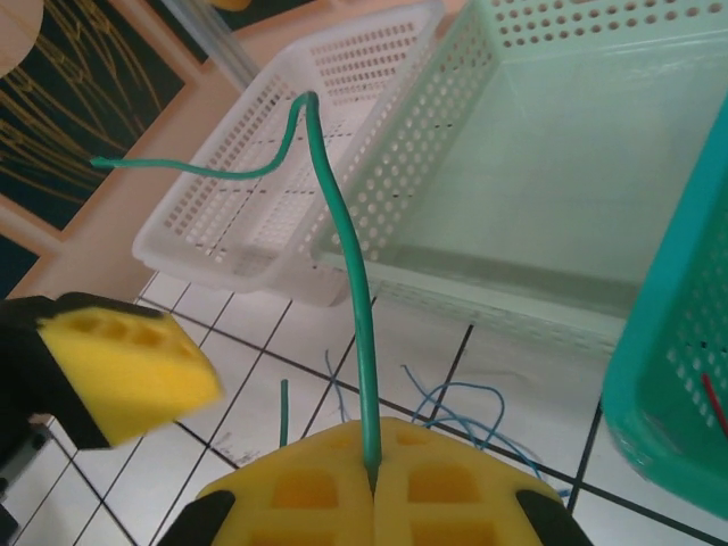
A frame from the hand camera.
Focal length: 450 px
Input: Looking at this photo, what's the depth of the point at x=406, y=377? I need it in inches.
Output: 13.6 in.
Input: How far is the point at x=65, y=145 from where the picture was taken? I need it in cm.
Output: 62.6 cm.
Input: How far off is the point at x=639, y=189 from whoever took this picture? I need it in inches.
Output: 12.9 in.
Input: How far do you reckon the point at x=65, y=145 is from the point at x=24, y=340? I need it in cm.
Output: 59.7 cm.
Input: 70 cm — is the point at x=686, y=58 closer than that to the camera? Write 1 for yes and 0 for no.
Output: 1
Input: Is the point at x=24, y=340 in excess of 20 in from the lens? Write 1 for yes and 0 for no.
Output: 0
